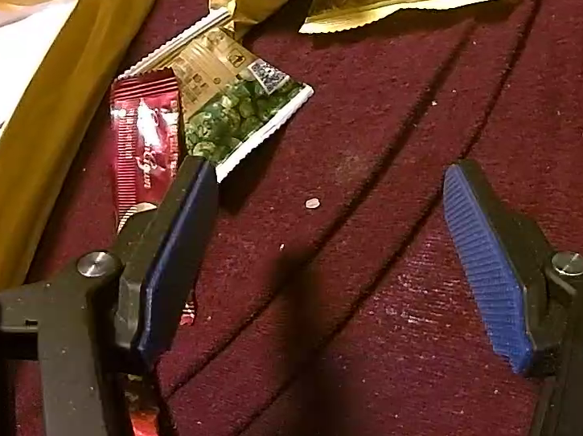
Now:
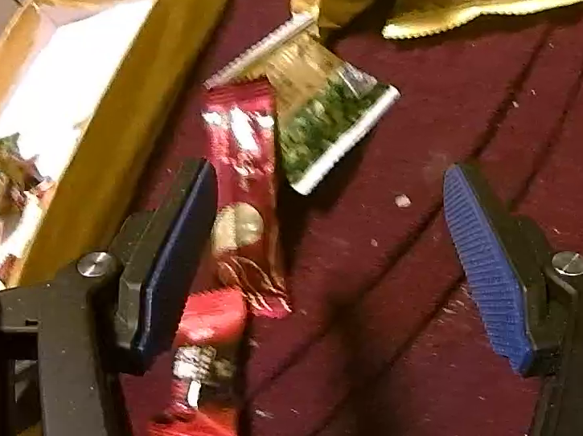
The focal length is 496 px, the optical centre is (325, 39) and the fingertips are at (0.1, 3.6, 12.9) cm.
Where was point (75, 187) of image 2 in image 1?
out of view
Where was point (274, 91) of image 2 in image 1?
[181, 85]
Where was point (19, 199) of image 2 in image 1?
out of view
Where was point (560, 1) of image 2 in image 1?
out of view
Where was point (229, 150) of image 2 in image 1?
[134, 147]
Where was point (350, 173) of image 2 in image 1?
[259, 172]
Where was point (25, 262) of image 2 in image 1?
out of view
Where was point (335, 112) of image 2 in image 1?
[244, 109]
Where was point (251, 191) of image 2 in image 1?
[154, 190]
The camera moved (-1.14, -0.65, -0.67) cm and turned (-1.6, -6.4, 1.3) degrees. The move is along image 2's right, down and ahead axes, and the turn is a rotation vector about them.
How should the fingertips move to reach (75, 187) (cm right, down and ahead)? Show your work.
In image 1: out of view, so can't triangulate
Depth ≈ 18.7 cm
Right of the camera ≈ -10.7 cm
Down from the camera ≈ 6.4 cm
From the fingertips = (right, down, depth) - fingertips = (-10.7, 6.4, 18.7) - (0.1, 3.6, 12.9) = (-10.8, 2.8, 5.8) cm
Between the fingers? no
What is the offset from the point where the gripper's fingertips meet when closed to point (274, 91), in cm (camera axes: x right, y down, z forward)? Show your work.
In image 1: (181, 85)
Lens distortion: too large to triangulate
Depth ≈ 17.0 cm
Right of the camera = (x - centre x) * depth / focal length = (274 - 325) * 17.0 / 496 = -1.7 cm
Down from the camera = (y - centre y) * depth / focal length = (91 - 39) * 17.0 / 496 = 1.8 cm
From the fingertips = (right, down, depth) - fingertips = (-1.7, 1.8, 17.0) - (0.1, 3.6, 12.9) = (-1.8, -1.8, 4.1) cm
Between the fingers? no
